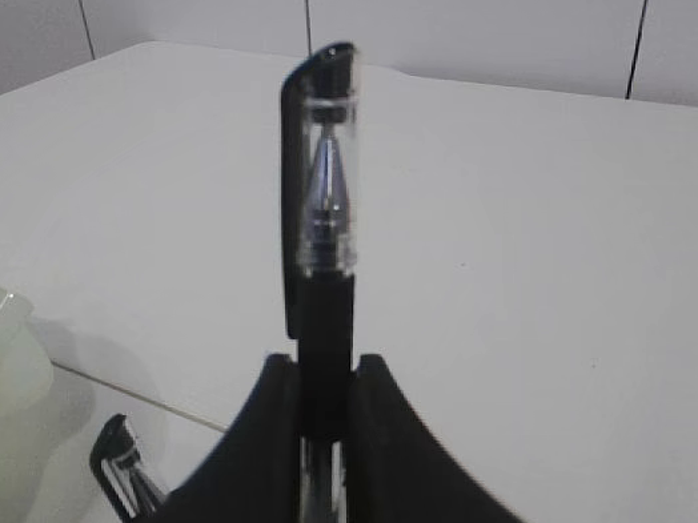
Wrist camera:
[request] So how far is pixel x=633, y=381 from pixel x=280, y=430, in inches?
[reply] 12.2 inches
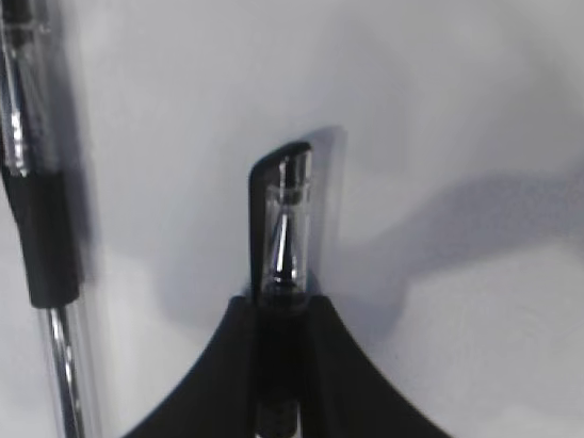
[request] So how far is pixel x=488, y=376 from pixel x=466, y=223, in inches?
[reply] 1.5 inches
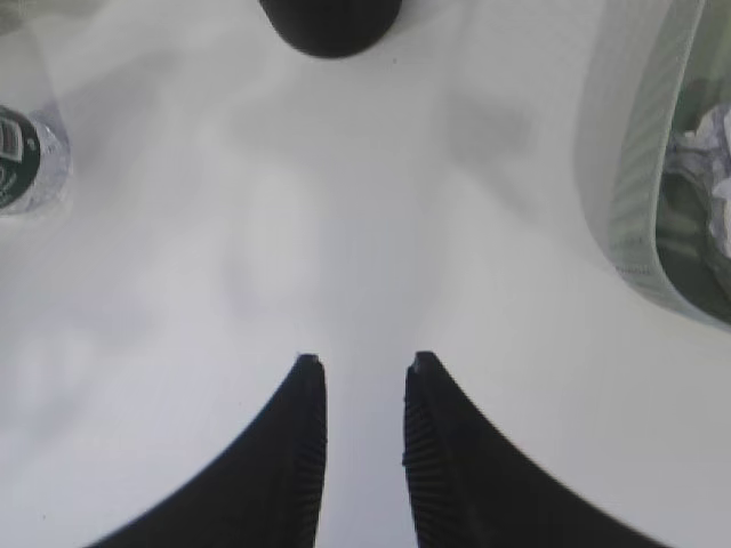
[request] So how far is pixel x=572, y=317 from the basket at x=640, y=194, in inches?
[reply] 3.6 inches
